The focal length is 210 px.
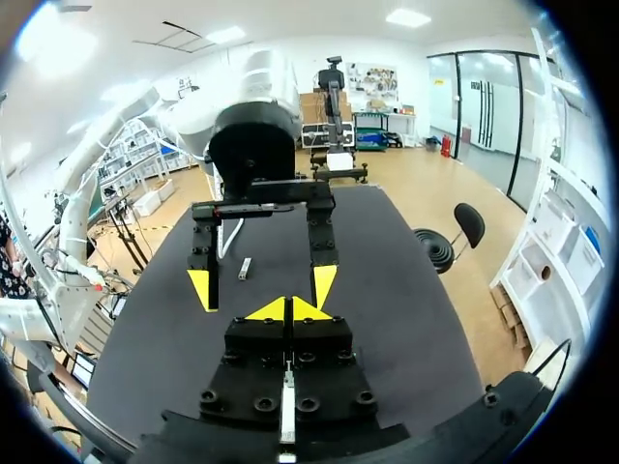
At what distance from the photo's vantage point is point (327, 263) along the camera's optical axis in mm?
158

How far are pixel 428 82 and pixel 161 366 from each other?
5.195 m

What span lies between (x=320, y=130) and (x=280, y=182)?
3168 millimetres

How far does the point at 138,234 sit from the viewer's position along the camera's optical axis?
2075mm

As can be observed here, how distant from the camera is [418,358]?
0.208 m

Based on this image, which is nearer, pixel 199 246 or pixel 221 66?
pixel 199 246

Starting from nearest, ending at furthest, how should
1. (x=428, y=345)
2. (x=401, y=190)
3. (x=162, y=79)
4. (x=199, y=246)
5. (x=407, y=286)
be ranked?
1. (x=199, y=246)
2. (x=428, y=345)
3. (x=407, y=286)
4. (x=401, y=190)
5. (x=162, y=79)

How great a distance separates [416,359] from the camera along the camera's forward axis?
0.208 m

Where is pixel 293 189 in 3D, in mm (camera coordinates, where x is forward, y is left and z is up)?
(181, 3, 32)

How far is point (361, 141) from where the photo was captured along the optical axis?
328.9 centimetres

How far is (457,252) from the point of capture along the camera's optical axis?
4.036ft

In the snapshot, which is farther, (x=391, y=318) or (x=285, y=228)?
(x=285, y=228)

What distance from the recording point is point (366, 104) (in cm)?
325.6

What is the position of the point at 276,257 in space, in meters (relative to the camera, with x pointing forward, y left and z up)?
(0.423, 0.043, -0.067)

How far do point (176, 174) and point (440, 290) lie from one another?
4821mm

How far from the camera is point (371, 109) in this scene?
330.3cm

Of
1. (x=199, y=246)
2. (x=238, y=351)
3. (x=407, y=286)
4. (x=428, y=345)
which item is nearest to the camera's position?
(x=238, y=351)

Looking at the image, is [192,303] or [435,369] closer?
[435,369]

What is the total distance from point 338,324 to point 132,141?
409.0 centimetres

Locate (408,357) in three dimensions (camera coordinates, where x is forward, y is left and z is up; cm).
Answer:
(21.5, -16.0, -18.9)

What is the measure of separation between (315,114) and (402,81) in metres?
2.129

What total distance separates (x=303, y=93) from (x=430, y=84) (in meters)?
2.884

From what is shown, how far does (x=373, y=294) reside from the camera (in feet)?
1.046
